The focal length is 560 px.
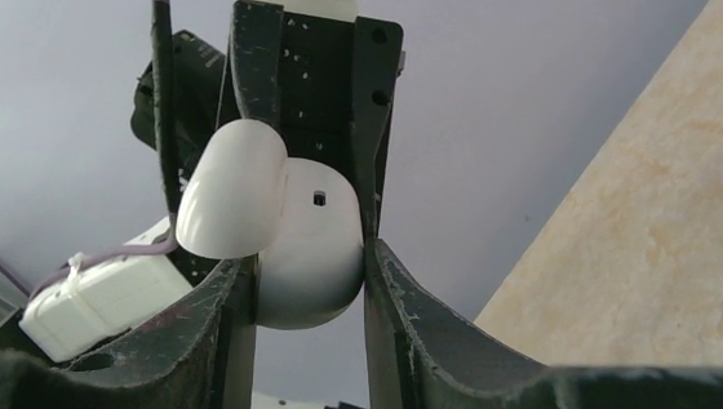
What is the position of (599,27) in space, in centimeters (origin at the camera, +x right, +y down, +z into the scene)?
(29.9, -22.3, 70.7)

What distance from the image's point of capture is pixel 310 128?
24.1 centimetres

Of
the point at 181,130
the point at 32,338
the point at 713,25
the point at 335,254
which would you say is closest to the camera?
the point at 335,254

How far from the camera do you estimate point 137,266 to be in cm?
38.3

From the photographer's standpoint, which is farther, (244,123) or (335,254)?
(244,123)

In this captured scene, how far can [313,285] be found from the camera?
0.423 feet

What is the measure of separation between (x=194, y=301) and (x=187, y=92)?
22.6 cm

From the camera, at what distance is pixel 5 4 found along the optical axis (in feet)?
2.23

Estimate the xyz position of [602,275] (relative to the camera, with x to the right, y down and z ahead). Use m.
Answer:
(0.228, 0.067, 0.546)

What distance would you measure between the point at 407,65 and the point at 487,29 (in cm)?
11.0

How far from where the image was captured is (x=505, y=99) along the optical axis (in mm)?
726

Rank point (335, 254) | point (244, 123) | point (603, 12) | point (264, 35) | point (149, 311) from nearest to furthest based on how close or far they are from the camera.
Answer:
point (335, 254) < point (244, 123) < point (264, 35) < point (149, 311) < point (603, 12)

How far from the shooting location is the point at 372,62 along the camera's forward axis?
0.23 metres

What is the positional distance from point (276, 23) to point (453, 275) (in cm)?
60.2

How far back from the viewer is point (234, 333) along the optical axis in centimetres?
8.5

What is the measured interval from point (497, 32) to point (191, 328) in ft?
2.27

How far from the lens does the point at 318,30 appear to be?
0.24 meters

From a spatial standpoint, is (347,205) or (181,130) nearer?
(347,205)

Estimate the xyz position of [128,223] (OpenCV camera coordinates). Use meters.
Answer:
(-0.323, 0.027, 0.756)

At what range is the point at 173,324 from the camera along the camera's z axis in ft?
0.29

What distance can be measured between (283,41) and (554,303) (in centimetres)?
45.8

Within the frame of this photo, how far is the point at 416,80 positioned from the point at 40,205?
54.1 cm
